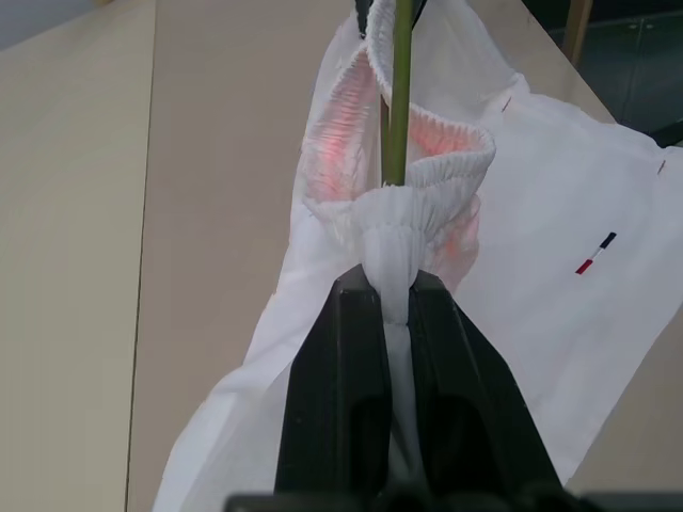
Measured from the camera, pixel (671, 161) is 0.269 metres away.
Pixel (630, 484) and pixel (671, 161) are 0.200 metres apart.
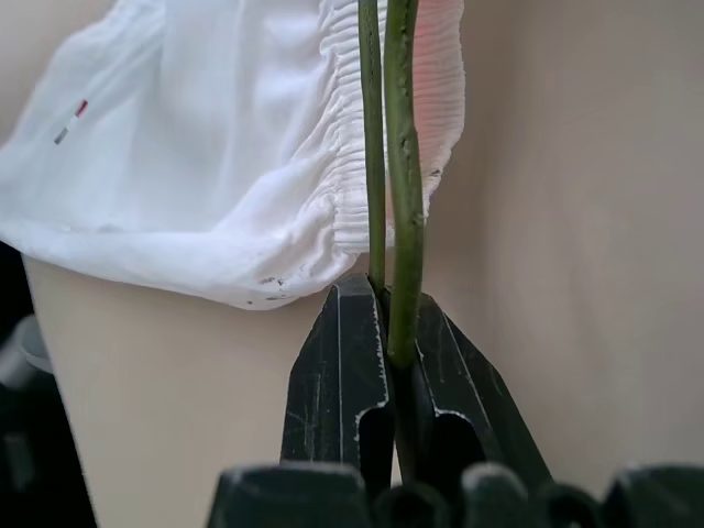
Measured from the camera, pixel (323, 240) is 0.123 metres away.
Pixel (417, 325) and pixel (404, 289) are 0.007 metres apart.
